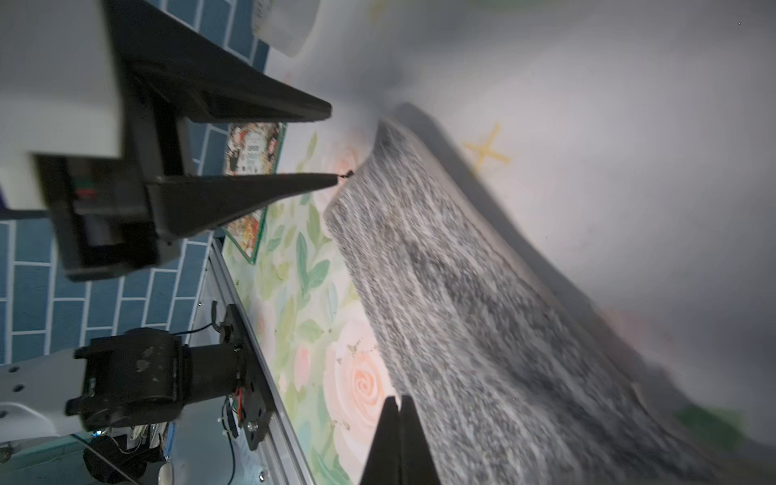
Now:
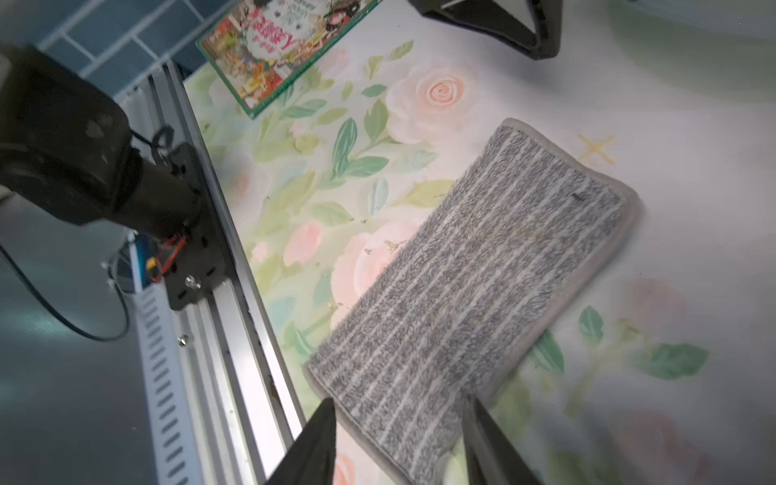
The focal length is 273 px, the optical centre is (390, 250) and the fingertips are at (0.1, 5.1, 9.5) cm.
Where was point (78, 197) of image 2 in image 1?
[156, 409]
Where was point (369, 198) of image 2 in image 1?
[327, 305]
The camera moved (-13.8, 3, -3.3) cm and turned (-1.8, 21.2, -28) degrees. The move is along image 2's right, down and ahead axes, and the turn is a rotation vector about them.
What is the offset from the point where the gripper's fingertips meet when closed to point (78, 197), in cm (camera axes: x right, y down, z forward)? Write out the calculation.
Same point in image 1: (156, 409)
Lens distortion: small
With the camera's turn undone = (156, 409) rotated by (1.8, -21.2, 28) degrees = (-211, 254)
Disparity in x = -211 − 78 = -289 px
Pixels from centre = -211 − 390 = -601 px
Depth = (focal length × move right − pixels from centre × move ahead) ÷ disparity = (273 × (-13.8) − (-601) × (-3.3)) ÷ (-289) = (-3767.4 − 1983.3) ÷ (-289) = -5750.7 ÷ (-289) = 19.9 cm
Right of the camera ≈ -22.9 cm
Down from the camera ≈ -3.7 cm
From the fingertips = (right, down, depth) − fingertips = (-22.9, -3.7, 19.9) − (0.1, 5.1, 9.5) = (-23.0, -8.8, 10.4) cm
Between the fingers? no
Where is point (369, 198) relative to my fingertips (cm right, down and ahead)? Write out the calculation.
Same point in image 1: (327, 305)
Lens distortion: small
With the camera's turn undone = (327, 305) rotated by (1.8, -21.2, 28) degrees = (188, 236)
Disparity in x = 188 − 369 = -181 px
Pixels from centre = 188 − 390 = -202 px
Depth = (focal length × move right − pixels from centre × move ahead) ÷ disparity = (273 × (-13.8) − (-202) × (-3.3)) ÷ (-181) = (-3767.4 − 666.6) ÷ (-181) = -4434 ÷ (-181) = 24.5 cm
Right of the camera ≈ -1.9 cm
Down from the camera ≈ -4.3 cm
From the fingertips = (right, down, depth) − fingertips = (-1.9, -4.3, 24.5) − (0.1, 5.1, 9.5) = (-2.0, -9.4, 15.0) cm
Between the fingers? no
